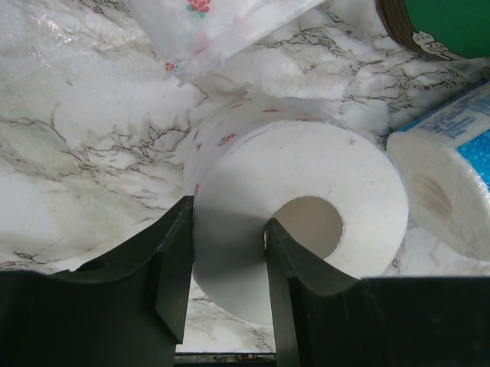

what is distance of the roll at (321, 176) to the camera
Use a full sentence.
From the look of it, the roll at (321, 176) is 5.2 inches from the camera.
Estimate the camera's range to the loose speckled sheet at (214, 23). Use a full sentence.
The camera sees the loose speckled sheet at (214, 23) at a depth of 4.6 inches.
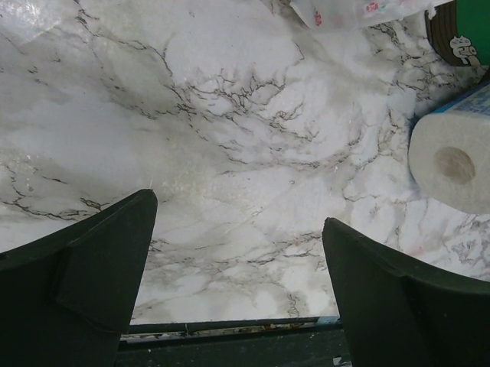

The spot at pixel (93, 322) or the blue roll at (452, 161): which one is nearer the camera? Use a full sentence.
The spot at pixel (93, 322) and the blue roll at (452, 161) differ in depth, and the closer of them is the spot at pixel (93, 322).
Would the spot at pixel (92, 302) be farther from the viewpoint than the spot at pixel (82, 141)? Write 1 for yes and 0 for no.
0
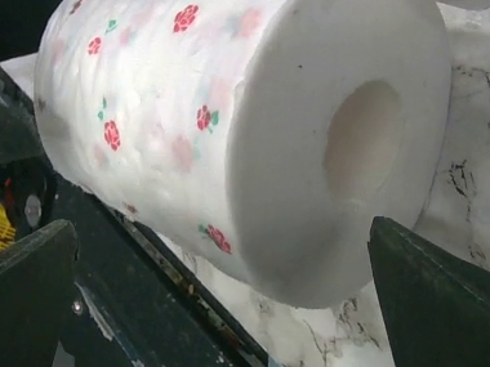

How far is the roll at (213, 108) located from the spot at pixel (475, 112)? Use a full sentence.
Between the roll at (213, 108) and the spot at pixel (475, 112), the distance is 4.3 inches.
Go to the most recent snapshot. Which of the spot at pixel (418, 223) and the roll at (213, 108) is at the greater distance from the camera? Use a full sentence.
Between the spot at pixel (418, 223) and the roll at (213, 108), the object deeper in the scene is the spot at pixel (418, 223).
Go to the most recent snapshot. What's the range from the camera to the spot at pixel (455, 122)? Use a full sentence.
The spot at pixel (455, 122) is at a depth of 7.3 inches.
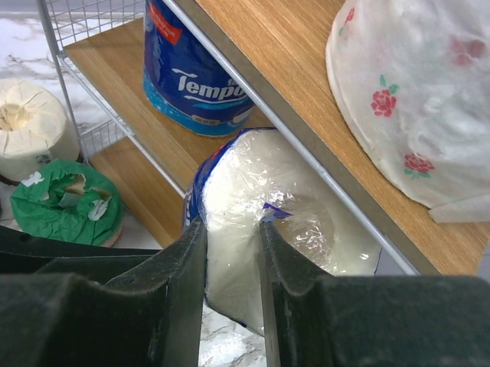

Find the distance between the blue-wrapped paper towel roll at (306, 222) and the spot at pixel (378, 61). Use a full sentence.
The distance of the blue-wrapped paper towel roll at (306, 222) from the spot at pixel (378, 61) is about 3.0 inches.
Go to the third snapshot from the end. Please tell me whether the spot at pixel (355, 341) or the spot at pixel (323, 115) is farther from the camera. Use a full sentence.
Seen from the camera, of the spot at pixel (355, 341) and the spot at pixel (323, 115) the further one is the spot at pixel (323, 115).
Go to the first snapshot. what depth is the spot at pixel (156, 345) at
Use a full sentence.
The spot at pixel (156, 345) appears at a camera distance of 2.4 inches.
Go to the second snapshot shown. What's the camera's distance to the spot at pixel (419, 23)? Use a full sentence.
The range from the camera to the spot at pixel (419, 23) is 11.1 inches.
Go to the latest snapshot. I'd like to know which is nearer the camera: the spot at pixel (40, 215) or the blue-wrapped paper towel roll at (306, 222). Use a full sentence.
Looking at the spot at pixel (40, 215) and the blue-wrapped paper towel roll at (306, 222), what sits nearer the lens is the blue-wrapped paper towel roll at (306, 222).
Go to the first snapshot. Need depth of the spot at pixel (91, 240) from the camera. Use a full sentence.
In camera coordinates, the spot at pixel (91, 240) has a depth of 9.6 inches.
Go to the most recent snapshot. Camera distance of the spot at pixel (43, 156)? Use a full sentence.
The distance between the camera and the spot at pixel (43, 156) comes out to 14.5 inches.
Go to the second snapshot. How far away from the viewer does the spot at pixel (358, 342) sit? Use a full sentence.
The range from the camera to the spot at pixel (358, 342) is 4.1 inches.
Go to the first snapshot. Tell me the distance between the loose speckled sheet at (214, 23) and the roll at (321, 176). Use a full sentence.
As the crow flies, the loose speckled sheet at (214, 23) to the roll at (321, 176) is 3.0 inches.
